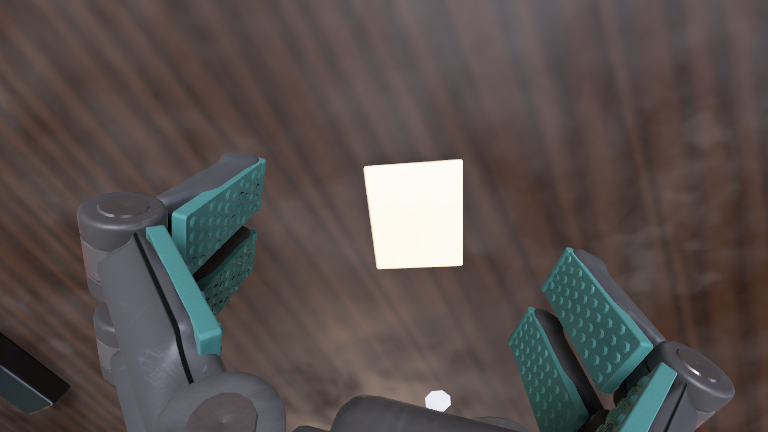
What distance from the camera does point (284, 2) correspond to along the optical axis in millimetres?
135

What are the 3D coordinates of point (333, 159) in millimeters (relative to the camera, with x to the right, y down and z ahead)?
(-24, -27, 162)

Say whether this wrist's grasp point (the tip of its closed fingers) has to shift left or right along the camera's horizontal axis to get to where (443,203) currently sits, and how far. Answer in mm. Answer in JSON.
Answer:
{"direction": "right", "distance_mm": 22}

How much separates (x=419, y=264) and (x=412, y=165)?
0.05 metres

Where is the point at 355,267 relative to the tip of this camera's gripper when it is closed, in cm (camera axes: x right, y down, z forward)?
(-2.2, 1.1, 5.4)

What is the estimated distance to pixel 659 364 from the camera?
0.08m

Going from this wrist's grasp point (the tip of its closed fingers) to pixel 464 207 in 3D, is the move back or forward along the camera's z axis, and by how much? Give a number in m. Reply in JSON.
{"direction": "forward", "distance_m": 0.033}

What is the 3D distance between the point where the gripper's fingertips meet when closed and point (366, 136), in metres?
0.06

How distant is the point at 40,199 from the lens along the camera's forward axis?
0.18m

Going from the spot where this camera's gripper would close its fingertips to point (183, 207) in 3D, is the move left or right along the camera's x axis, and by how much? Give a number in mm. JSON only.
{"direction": "left", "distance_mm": 54}

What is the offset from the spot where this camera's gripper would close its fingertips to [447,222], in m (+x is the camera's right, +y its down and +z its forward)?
(0.025, -0.014, 0.034)

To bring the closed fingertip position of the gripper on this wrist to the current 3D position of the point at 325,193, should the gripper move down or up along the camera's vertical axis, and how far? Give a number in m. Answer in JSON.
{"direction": "up", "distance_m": 0.028}

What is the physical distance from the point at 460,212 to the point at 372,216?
0.141 ft

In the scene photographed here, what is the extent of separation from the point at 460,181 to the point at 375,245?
5.4 centimetres

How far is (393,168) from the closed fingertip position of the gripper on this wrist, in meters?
0.05

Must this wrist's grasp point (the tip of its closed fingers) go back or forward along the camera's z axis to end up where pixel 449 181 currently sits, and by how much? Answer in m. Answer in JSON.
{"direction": "forward", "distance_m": 0.025}

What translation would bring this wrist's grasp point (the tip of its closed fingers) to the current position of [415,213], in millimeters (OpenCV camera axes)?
(9, -18, 33)

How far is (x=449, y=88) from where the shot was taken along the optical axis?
144mm

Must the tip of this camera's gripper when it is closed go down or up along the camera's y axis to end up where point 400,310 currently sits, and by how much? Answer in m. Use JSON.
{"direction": "down", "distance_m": 0.038}

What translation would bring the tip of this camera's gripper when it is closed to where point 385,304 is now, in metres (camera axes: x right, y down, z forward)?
(-0.005, 0.034, 0.064)
